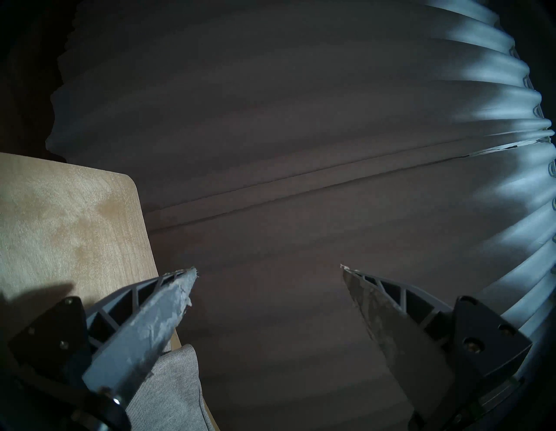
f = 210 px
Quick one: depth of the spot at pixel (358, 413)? 77.9 centimetres
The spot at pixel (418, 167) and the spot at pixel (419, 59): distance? 46.5 centimetres
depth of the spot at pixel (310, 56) 71.7 centimetres
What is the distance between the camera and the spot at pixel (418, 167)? 75.7 centimetres
